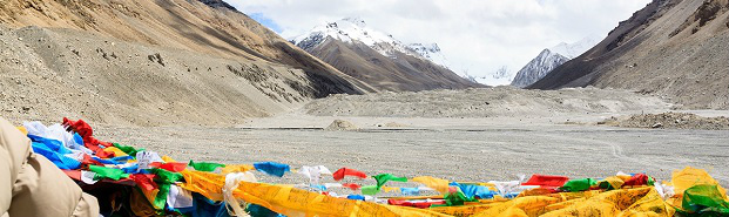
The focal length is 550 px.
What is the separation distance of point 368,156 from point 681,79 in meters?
54.5

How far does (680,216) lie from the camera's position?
3.45 metres

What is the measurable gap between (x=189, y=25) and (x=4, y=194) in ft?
249

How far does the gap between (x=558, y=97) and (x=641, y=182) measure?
159 ft

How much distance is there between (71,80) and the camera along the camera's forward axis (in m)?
26.1

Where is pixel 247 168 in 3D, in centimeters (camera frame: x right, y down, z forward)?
(-85, 44, 403)

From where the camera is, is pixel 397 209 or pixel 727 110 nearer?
pixel 397 209

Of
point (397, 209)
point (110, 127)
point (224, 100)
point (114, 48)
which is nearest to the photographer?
point (397, 209)

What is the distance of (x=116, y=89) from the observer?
1115 inches

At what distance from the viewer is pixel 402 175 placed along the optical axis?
10562mm

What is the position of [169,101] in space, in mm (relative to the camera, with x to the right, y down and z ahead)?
(-10901, -394, 30938)

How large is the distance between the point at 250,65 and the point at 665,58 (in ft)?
163

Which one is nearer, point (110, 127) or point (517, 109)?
point (110, 127)

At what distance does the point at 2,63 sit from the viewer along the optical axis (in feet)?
67.8

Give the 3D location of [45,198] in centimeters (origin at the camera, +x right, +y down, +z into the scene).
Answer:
(-142, 40, 246)

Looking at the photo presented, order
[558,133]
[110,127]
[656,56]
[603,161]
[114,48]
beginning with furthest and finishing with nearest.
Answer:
1. [656,56]
2. [114,48]
3. [558,133]
4. [110,127]
5. [603,161]

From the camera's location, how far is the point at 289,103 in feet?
193

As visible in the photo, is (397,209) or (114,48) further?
(114,48)

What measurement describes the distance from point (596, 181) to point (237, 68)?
54.5m

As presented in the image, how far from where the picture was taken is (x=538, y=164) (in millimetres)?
13641

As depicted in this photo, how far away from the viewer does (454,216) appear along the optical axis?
3482 millimetres

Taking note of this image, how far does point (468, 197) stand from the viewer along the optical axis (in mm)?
3809

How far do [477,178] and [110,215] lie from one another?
7.92 m
